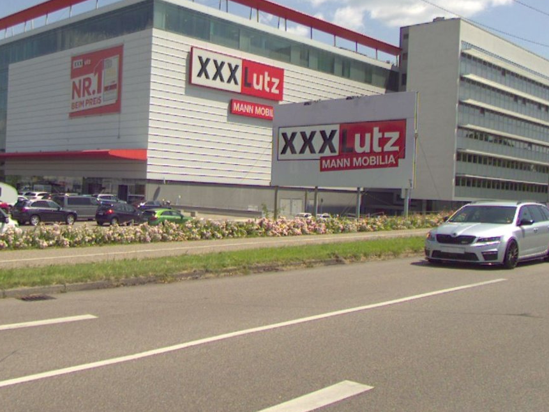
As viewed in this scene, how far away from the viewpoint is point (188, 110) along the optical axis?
77.0m

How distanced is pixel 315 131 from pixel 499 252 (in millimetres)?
19292

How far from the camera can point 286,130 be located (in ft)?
112

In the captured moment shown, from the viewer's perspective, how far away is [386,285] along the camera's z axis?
11.1 m

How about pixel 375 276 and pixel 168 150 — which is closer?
pixel 375 276

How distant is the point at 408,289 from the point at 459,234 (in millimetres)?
4509

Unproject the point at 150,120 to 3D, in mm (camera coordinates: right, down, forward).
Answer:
(-14323, -9611, 72285)

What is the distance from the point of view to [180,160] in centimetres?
7633

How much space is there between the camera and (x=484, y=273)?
43.8 ft

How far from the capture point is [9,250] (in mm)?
13554

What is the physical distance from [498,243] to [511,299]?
15.3ft

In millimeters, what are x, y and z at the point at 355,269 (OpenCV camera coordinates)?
(1561, 1225, 13374)

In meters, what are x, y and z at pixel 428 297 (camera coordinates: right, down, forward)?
(2.18, 1.27, 9.90)

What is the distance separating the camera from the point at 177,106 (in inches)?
2970

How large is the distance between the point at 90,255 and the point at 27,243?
2.40 m

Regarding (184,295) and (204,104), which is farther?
(204,104)

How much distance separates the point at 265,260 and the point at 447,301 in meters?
4.46

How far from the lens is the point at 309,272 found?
1265cm

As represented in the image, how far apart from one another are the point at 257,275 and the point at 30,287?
4.33 metres

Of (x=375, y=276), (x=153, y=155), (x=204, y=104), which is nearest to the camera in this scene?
(x=375, y=276)

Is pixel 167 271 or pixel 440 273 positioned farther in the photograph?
pixel 440 273

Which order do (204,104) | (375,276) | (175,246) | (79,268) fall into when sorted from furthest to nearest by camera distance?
(204,104) > (175,246) > (375,276) > (79,268)

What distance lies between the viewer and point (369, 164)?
31103mm
